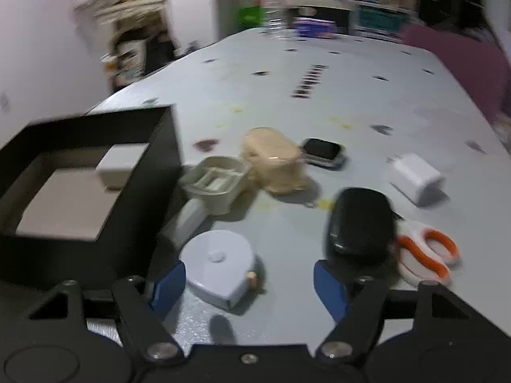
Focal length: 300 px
Prompt: Tell me if the tan rounded pouch would slide into a 0.09 m opening without touching the sides. Reply YES or NO.
Response: YES

Prompt: Tell me if the round white tape-measure-looking disc would slide into a 0.04 m opening without touching the sides. Reply YES or NO.
Response: NO

Prompt: So how far away from us is the pale speckled tabletop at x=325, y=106 in this picture? A rough figure will do.
Response: 0.42 m

Prompt: How far from the camera would you say the black oval case is? A rough figure will do.
Response: 0.19 m

Prompt: distance from camera to the round white tape-measure-looking disc? A rough figure will do.
Response: 0.19 m

